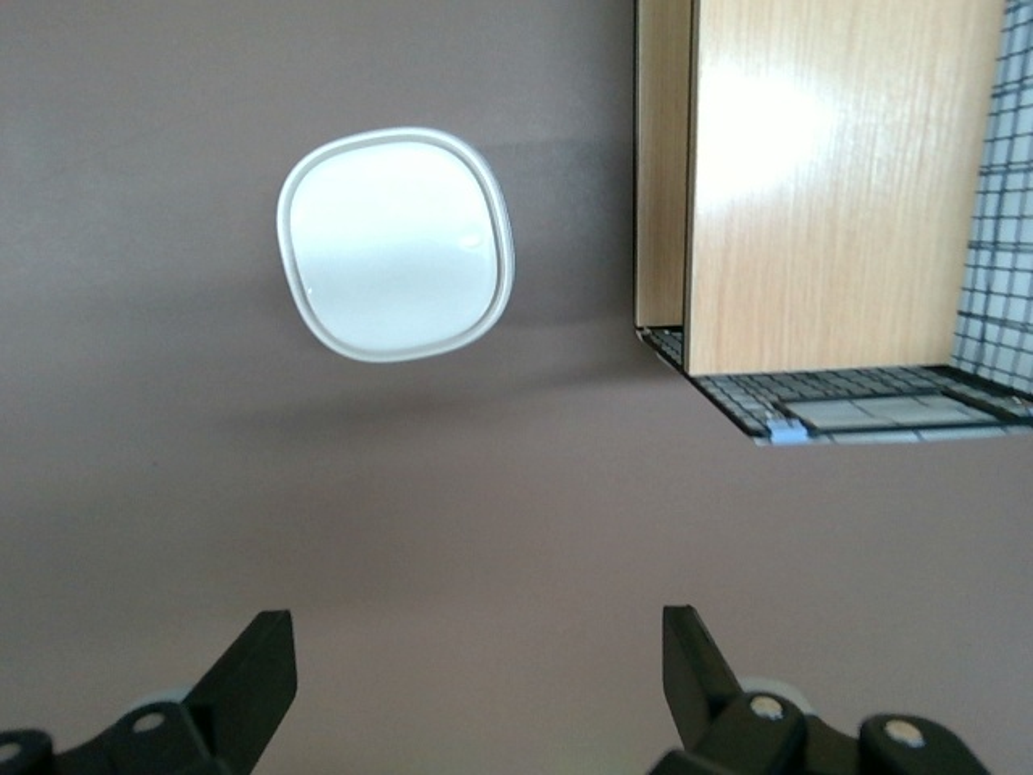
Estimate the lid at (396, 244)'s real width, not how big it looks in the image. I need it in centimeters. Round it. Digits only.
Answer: 13
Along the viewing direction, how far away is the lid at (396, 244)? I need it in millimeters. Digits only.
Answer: 356
